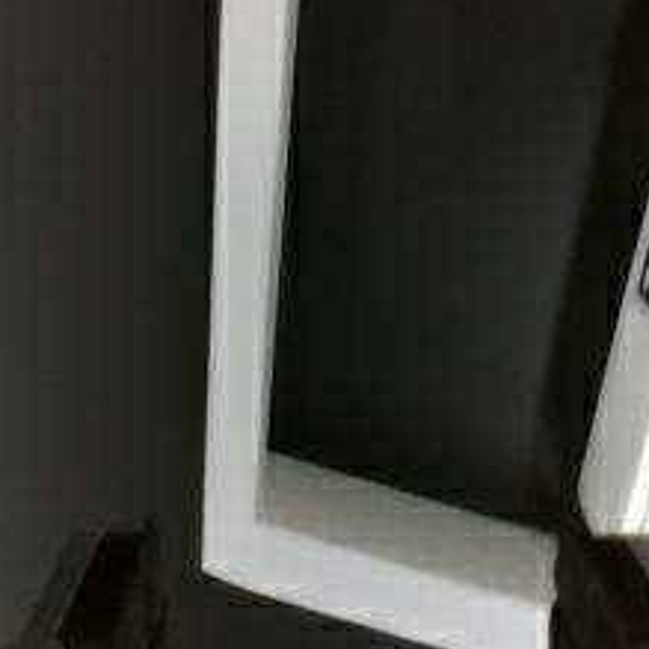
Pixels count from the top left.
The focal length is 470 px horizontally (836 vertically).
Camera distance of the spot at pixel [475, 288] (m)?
0.191
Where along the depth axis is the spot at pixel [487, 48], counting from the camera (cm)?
17.1
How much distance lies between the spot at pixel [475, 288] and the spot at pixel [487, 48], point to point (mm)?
53
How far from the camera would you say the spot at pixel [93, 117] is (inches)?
7.4
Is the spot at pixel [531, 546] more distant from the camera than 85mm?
Yes
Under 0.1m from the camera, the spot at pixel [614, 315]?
No
